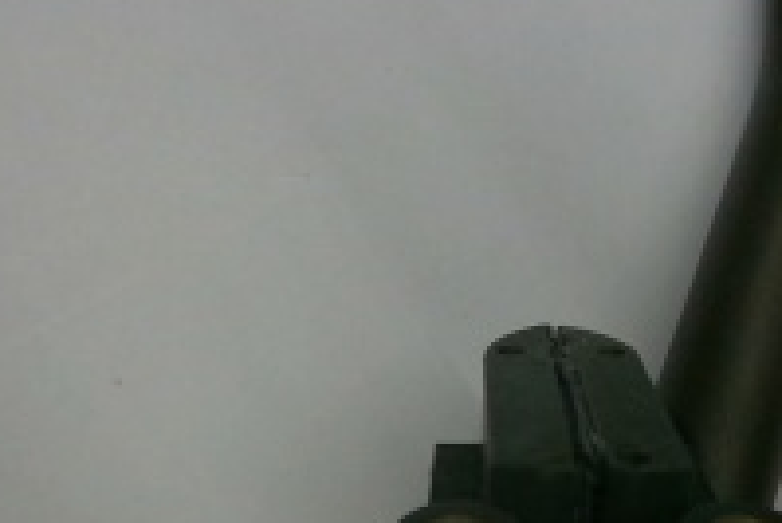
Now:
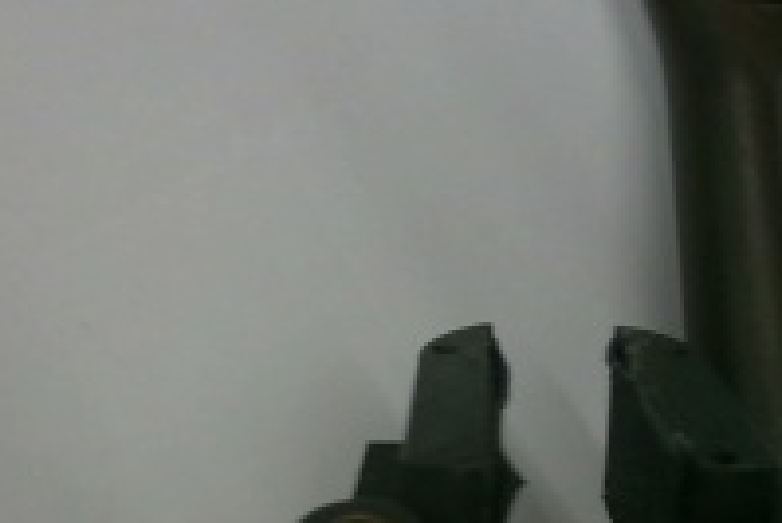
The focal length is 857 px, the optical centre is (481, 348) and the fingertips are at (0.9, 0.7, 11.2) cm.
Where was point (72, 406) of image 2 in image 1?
[105, 464]
